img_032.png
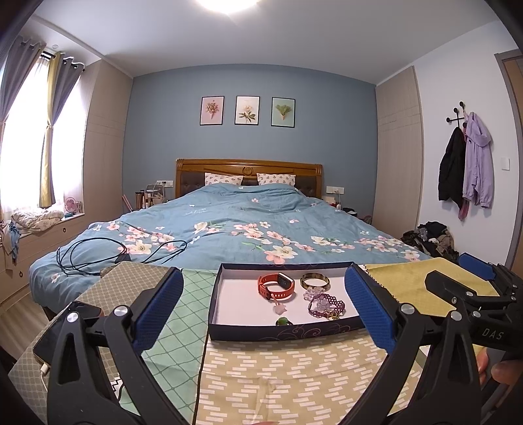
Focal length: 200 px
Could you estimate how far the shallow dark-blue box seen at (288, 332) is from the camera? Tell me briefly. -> The camera is 23.0 cm from the shallow dark-blue box seen at (288, 332).
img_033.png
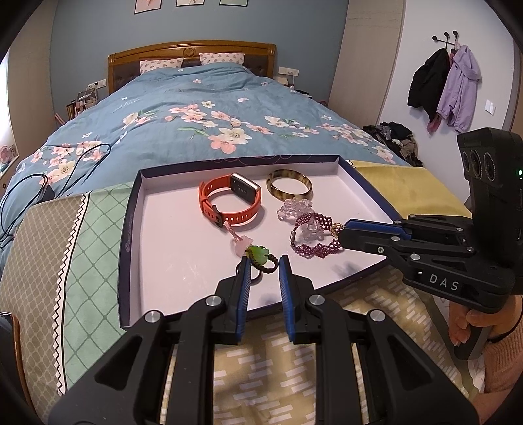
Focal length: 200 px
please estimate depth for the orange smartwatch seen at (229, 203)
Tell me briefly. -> About 23.0 cm.
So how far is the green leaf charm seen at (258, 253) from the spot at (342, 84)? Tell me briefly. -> I get 263.8 cm.
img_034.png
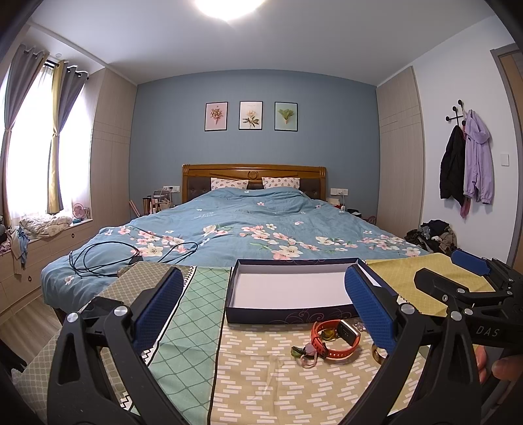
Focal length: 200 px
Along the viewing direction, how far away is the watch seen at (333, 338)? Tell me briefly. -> About 23.6 cm from the camera.
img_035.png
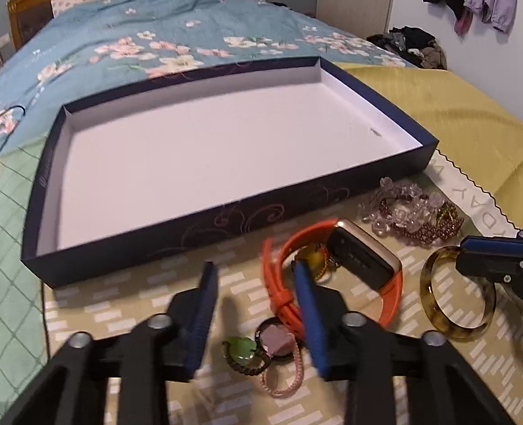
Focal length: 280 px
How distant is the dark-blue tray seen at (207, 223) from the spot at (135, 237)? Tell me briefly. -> Straight line: 3.7 cm.
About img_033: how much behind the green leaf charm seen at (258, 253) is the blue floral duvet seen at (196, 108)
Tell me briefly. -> The blue floral duvet seen at (196, 108) is farther by 53.3 cm.
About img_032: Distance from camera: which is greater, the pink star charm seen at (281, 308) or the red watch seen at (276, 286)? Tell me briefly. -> I think the red watch.
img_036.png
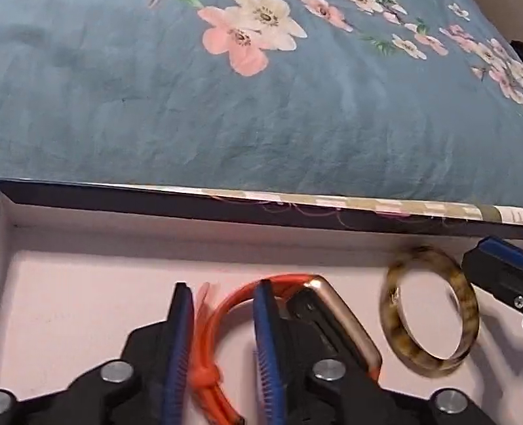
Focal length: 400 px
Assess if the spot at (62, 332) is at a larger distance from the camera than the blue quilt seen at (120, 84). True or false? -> false
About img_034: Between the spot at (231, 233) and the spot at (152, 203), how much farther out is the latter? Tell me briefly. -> Roughly 142.0 cm farther from the camera.
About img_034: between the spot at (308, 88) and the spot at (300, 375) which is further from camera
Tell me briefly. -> The spot at (308, 88) is the more distant one.
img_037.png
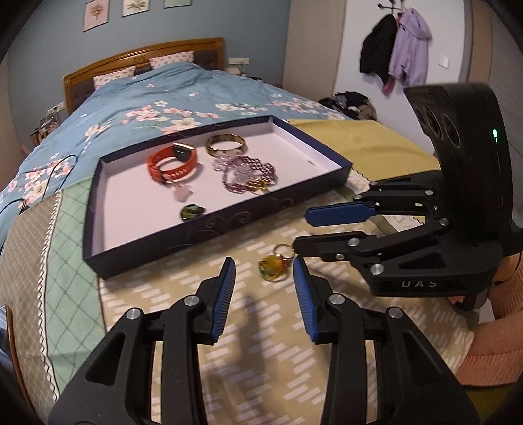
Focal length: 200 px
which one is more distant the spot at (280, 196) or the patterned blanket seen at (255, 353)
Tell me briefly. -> The spot at (280, 196) is further.
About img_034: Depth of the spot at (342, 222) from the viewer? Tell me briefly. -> Depth: 134.6 cm.
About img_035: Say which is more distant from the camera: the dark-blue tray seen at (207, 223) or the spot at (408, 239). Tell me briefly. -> That's the spot at (408, 239).
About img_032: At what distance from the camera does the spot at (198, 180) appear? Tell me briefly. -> 232.5 cm, roughly.
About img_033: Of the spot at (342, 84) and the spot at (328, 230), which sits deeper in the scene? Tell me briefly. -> Probably the spot at (342, 84).
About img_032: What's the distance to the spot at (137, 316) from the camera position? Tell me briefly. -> It's 6.2 cm away.
